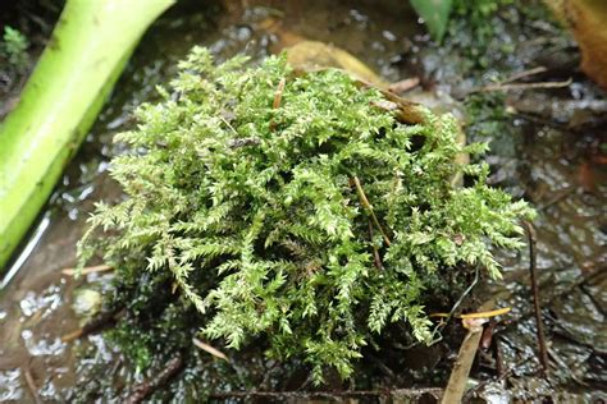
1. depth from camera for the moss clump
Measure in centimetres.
20.1
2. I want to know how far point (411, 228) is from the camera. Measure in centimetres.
20.1
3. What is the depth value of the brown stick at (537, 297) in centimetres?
21.8
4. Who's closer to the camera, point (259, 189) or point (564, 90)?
point (259, 189)
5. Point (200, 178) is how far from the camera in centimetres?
20.9
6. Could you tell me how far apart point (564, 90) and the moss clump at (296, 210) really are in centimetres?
12.2
